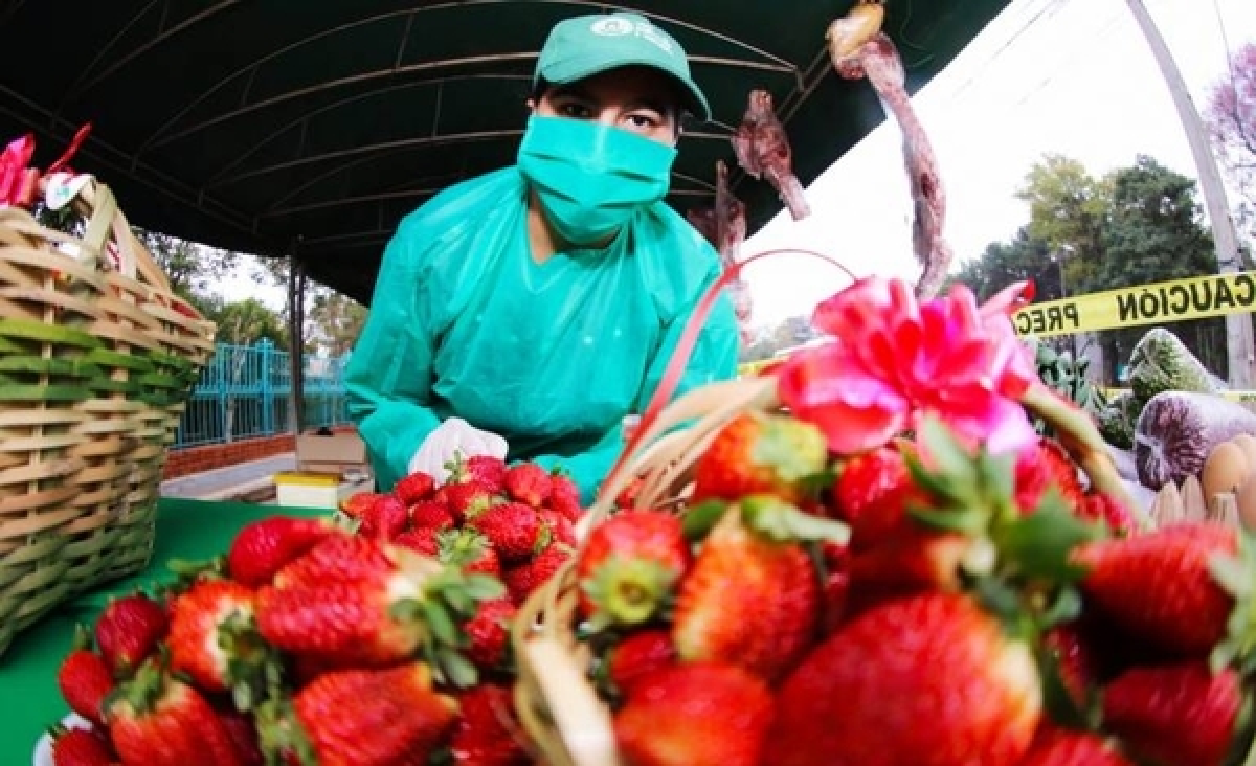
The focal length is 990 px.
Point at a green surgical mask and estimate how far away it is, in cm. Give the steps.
Position in the image: (591, 174)
Opposite edges: (520, 160), (666, 189)
Size in the image = sqrt((666 - 520)^2 + (189 - 160)^2) = 149 px
Physical size: about 17.6 cm
Distance = focal length * physical size / size in the image = 990 * 17.6 / 149 = 116.9 cm
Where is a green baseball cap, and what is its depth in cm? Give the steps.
Position in the image: (614, 53)
Opposite edges: (545, 40), (687, 65)
Size in the image = sqrt((687 - 545)^2 + (65 - 40)^2) = 144 px
Physical size: about 15.8 cm
Distance = focal length * physical size / size in the image = 990 * 15.8 / 144 = 108.6 cm
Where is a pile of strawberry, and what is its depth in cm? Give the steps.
Position in the image: (480, 520)
Opposite edges: (342, 507), (574, 528)
Size in the image = sqrt((574 - 342)^2 + (528 - 507)^2) = 233 px
Physical size: about 18.1 cm
Distance = focal length * physical size / size in the image = 990 * 18.1 / 233 = 76.9 cm
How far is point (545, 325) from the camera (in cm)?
123.7
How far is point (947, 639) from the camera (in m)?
0.39
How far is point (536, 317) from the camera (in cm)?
123.6
